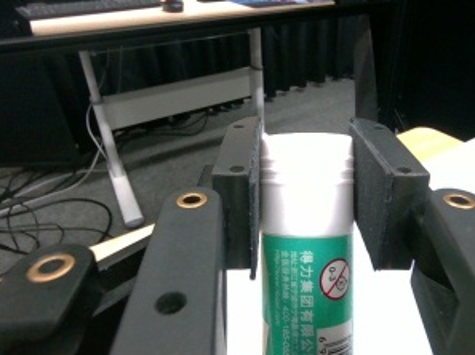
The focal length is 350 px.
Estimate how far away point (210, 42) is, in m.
1.934
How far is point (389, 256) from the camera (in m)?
0.083
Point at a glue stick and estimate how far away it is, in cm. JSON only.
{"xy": [306, 159], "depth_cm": 9.1}
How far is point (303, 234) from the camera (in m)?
0.090
